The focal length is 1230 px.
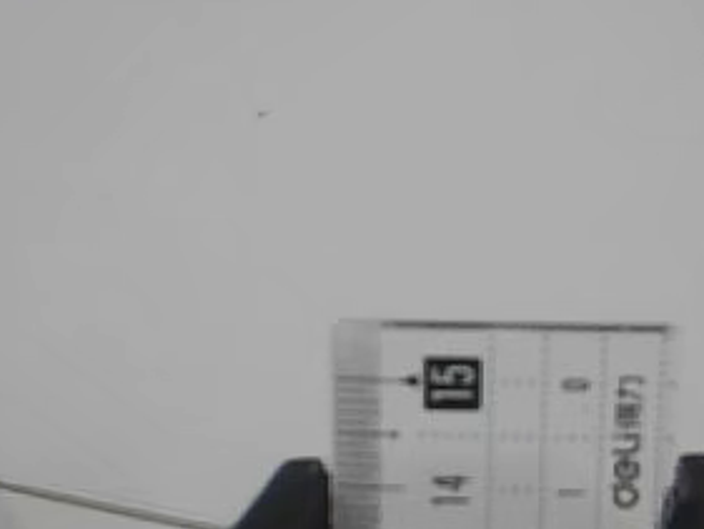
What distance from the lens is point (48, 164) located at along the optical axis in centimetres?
45.7

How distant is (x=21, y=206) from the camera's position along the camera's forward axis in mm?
441

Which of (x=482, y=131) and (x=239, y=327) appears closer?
(x=239, y=327)

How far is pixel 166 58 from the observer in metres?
0.496

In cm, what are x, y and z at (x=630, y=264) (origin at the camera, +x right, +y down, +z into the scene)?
(8.4, 0.0, 36.8)

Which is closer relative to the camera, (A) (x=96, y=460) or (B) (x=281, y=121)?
(A) (x=96, y=460)

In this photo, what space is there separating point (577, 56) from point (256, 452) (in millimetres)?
203

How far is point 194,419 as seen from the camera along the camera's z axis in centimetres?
35.4

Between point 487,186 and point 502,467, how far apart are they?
30.2 cm

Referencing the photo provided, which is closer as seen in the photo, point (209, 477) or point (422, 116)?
point (209, 477)

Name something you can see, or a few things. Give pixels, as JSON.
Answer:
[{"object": "clear ruler", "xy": [502, 399]}]

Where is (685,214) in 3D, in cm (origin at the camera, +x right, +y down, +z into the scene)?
(10.5, -1.6, 37.9)

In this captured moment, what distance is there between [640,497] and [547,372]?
0.014 m

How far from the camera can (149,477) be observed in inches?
13.44

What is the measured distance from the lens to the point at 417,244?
0.392 meters

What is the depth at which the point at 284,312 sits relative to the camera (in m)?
0.379

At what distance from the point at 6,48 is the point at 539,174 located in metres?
0.239

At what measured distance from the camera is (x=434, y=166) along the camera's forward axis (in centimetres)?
41.9
